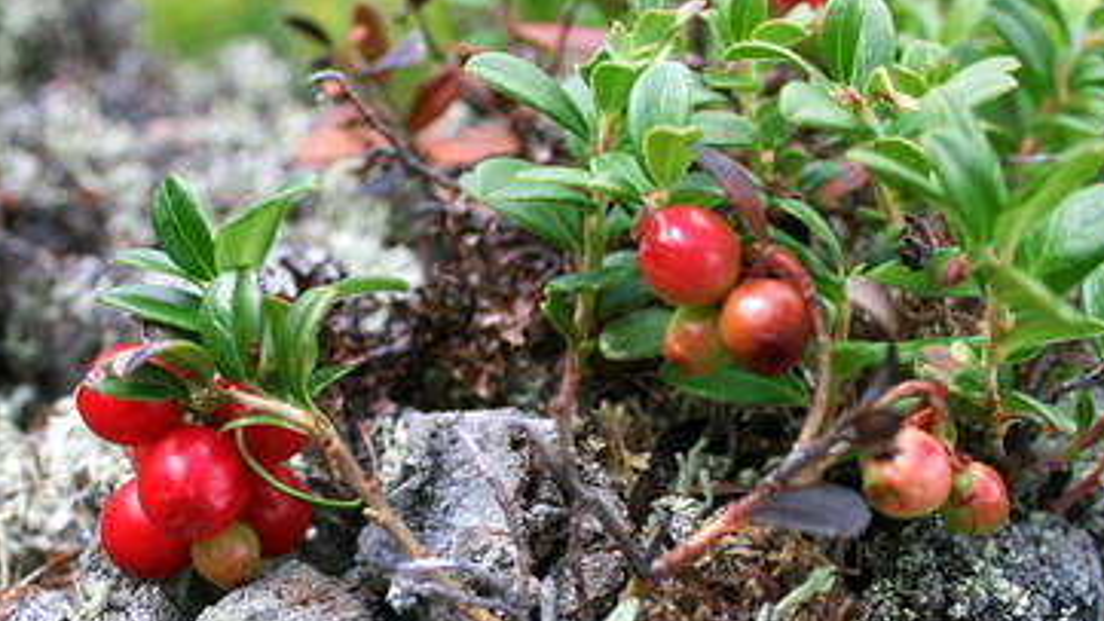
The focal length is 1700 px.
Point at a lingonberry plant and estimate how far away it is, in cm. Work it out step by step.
Position in the image: (227, 402)
Edge pixels: (166, 182), (264, 555)
Size in pixels = √((264 - 166)² + (555 - 182)²) = 386 px
True size ≈ 2.9 cm
Depth = focal length × true size / size in pixels = 1700 × 2.9 / 386 = 12.8 cm
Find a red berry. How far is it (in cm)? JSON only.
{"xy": [194, 481], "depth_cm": 12.6}
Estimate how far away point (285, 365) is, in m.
0.129
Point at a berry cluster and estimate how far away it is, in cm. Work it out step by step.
Position in the image: (194, 484)
Edge pixels: (81, 390), (285, 552)
Size in pixels = √((285 - 81)² + (552 - 390)²) = 260 px
True size ≈ 2.0 cm
Depth = focal length × true size / size in pixels = 1700 × 2.0 / 260 = 13.1 cm
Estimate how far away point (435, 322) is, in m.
0.157
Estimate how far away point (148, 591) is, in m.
0.138
